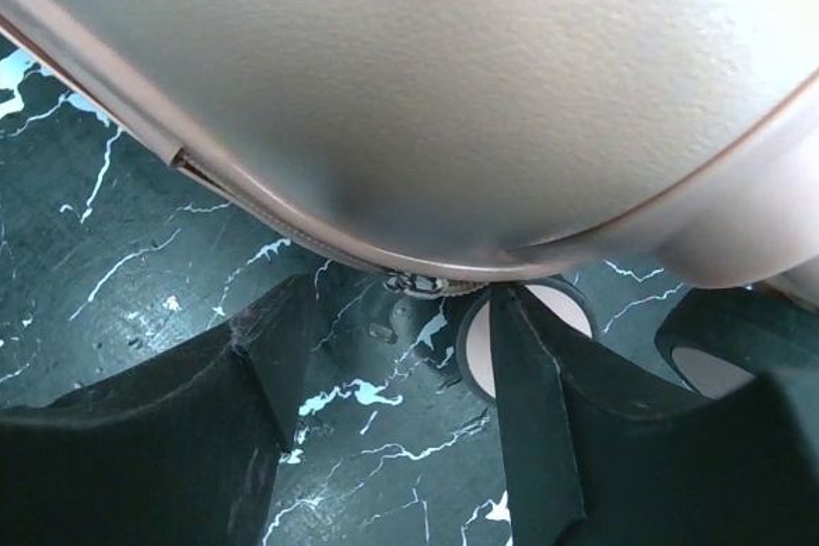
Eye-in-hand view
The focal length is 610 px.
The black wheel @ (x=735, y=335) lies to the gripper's right.
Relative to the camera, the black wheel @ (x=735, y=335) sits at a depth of 0.097 m.
